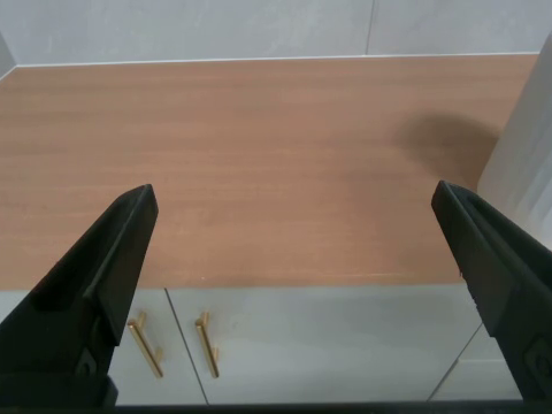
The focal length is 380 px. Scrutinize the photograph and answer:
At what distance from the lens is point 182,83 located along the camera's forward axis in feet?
2.51

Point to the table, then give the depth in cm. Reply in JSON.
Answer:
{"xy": [248, 150], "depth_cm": 58.6}

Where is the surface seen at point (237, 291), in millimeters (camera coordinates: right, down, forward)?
(-42, 92, 407)

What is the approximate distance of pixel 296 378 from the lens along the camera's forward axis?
63.6 centimetres

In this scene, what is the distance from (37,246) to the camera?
1.447ft

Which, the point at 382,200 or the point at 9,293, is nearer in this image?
the point at 9,293

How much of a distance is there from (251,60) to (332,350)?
2.087 feet

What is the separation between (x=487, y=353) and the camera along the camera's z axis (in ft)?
1.92

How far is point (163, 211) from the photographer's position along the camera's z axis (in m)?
0.48

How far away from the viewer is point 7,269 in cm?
41.6

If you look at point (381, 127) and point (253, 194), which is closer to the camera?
point (253, 194)

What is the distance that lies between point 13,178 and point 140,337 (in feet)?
1.00

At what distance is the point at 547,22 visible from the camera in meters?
0.81

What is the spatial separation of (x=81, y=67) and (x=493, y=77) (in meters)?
0.90

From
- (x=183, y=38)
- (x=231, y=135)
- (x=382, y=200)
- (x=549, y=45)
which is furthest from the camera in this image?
(x=183, y=38)

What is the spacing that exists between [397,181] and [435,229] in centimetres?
9.8

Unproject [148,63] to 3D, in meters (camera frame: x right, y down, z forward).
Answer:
(-0.287, -0.324, 0.840)

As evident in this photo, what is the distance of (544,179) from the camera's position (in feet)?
1.27
